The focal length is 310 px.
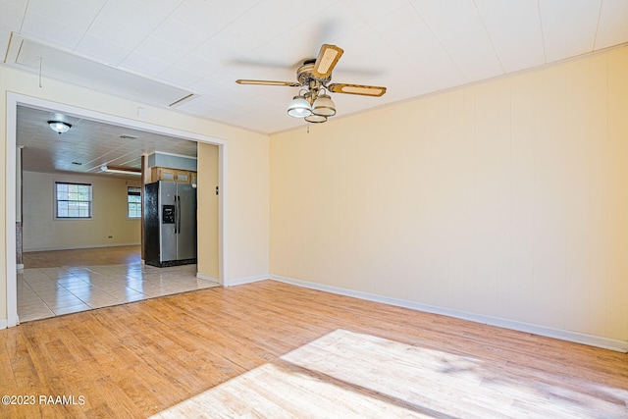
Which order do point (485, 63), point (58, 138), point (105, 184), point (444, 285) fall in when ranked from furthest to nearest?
point (105, 184) → point (58, 138) → point (444, 285) → point (485, 63)

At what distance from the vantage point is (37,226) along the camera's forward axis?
10.3 metres

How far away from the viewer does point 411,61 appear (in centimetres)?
302

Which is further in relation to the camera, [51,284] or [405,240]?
[51,284]

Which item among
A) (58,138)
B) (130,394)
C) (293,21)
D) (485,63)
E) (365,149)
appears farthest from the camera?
(58,138)

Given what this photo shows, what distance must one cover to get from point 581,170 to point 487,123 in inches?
37.9

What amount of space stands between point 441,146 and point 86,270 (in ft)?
23.6

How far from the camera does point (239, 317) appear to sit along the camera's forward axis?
3580mm

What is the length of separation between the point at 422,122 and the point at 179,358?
3.59 meters

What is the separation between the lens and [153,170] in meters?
7.35

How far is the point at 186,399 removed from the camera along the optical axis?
1973 millimetres

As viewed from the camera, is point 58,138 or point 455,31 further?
point 58,138

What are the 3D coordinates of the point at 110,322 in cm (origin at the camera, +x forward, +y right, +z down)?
(338, -219, 121)

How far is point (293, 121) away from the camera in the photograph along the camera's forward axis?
16.2ft

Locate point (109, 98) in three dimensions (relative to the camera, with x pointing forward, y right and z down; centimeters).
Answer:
(388, -252, -137)

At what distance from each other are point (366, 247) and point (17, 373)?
3.64m

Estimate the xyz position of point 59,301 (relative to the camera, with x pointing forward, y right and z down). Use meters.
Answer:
(4.14, -3.35, 1.21)

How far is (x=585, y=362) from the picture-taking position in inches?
97.6

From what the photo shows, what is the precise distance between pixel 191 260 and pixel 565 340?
7.05m

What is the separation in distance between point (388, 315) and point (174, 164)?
6086 millimetres

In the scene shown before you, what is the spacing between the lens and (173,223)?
719 cm

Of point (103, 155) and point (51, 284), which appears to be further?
point (103, 155)

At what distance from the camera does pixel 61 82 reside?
350cm
